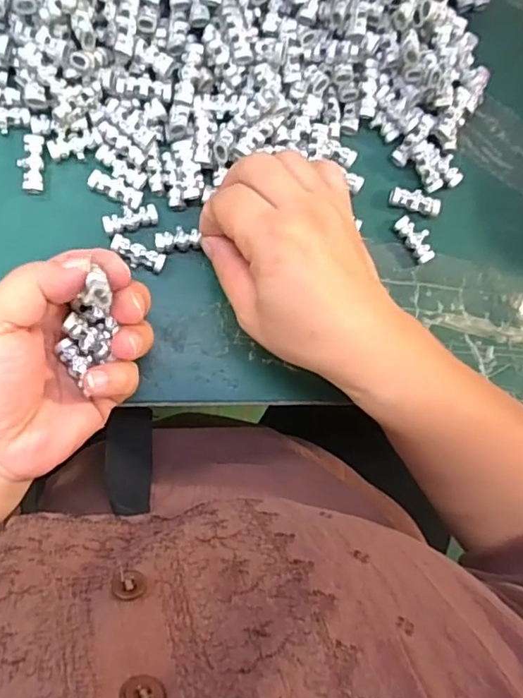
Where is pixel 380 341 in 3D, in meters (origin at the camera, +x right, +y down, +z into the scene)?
(0.056, -0.003, 0.272)

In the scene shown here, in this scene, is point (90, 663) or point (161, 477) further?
point (161, 477)

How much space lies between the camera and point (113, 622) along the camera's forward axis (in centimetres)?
18.2

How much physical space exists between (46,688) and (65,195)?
0.798ft

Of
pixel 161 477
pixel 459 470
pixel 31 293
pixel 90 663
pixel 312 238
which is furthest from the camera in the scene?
pixel 161 477

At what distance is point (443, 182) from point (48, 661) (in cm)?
32.5

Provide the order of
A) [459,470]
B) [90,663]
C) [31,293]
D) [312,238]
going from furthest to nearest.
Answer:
1. [459,470]
2. [312,238]
3. [31,293]
4. [90,663]

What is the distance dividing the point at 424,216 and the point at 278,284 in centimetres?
14.5

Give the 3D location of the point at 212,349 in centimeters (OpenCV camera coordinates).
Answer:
(-2.8, 0.1, 31.9)

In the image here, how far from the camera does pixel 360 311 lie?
0.269 metres

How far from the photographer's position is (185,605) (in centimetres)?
19.8

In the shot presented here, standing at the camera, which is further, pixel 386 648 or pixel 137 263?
pixel 137 263

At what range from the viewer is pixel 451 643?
19.0 cm

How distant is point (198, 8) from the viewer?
31.8 centimetres

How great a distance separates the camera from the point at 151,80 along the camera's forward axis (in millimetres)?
315

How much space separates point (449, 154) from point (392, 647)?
0.937ft

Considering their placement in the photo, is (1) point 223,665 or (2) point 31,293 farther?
(2) point 31,293

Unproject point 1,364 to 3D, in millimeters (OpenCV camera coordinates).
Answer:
(-106, 6, 224)

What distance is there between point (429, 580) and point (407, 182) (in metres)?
0.237

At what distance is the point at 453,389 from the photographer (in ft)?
0.933

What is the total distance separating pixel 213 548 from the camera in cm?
22.0

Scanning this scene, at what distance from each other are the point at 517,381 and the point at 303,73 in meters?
0.224

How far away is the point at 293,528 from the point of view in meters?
0.236
